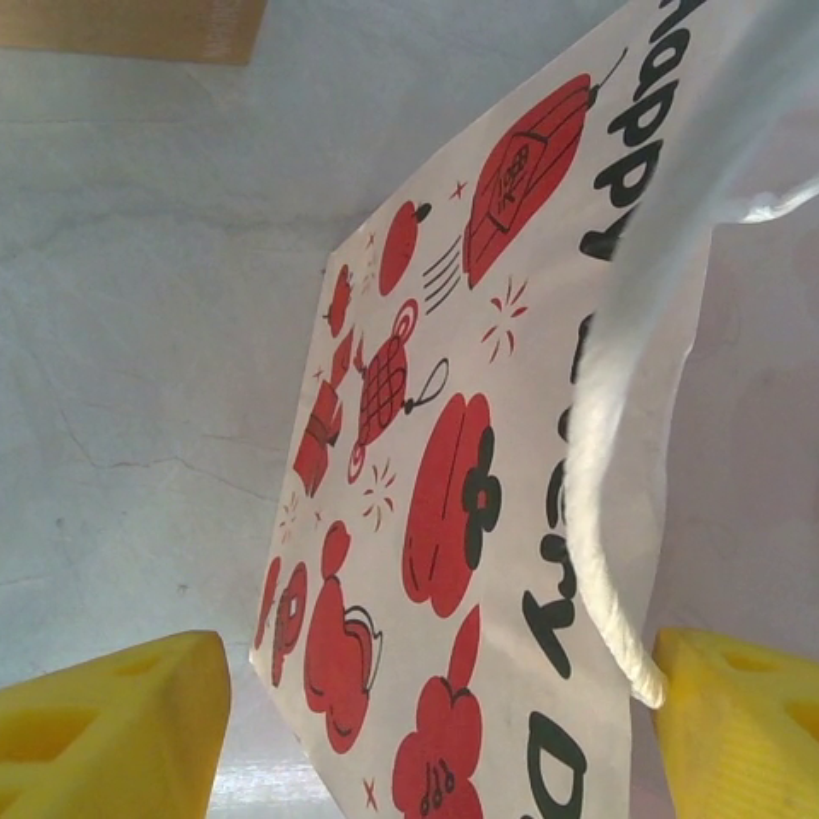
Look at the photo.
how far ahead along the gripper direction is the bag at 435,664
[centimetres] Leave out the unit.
4
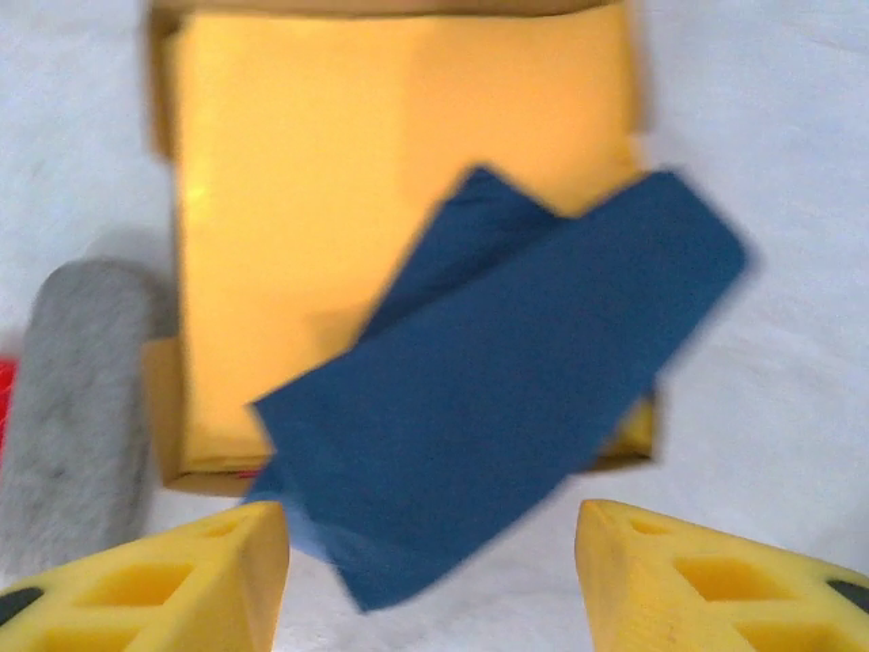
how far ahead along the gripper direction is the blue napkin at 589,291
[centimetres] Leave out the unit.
14
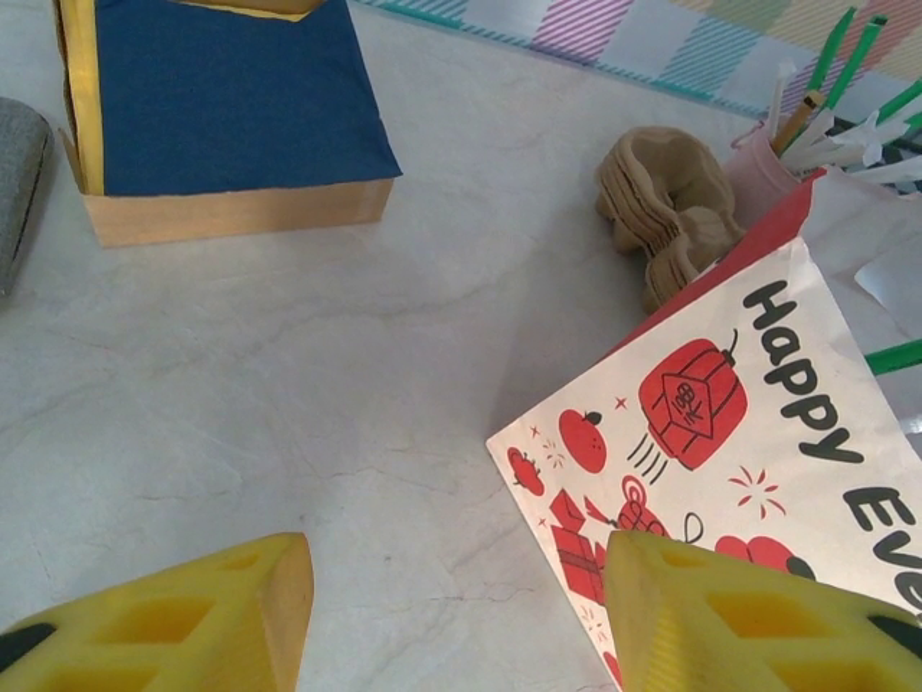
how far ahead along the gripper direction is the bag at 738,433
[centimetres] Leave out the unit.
12
